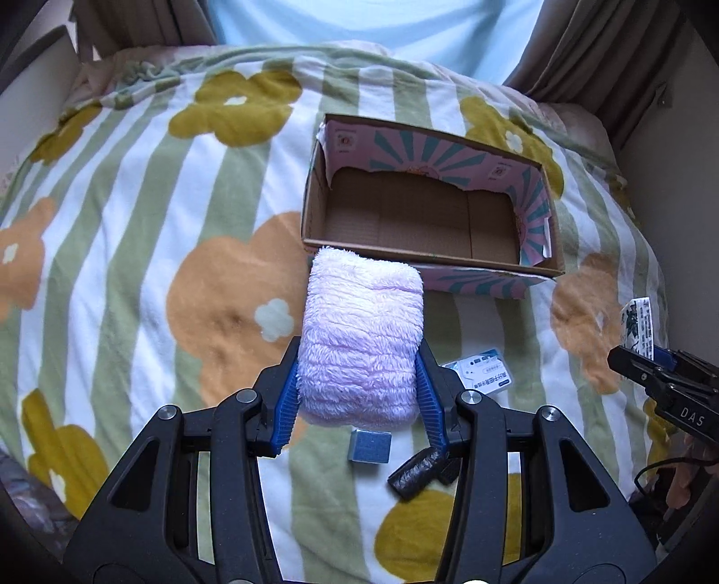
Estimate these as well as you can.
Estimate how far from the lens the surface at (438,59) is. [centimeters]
73.0 centimeters

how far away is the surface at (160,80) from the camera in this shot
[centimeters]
43.0 centimeters

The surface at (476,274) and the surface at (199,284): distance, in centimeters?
33.3 centimeters

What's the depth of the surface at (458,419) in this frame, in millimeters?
71 millimeters

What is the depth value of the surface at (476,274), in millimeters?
304 millimeters

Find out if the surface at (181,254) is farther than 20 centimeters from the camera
Yes

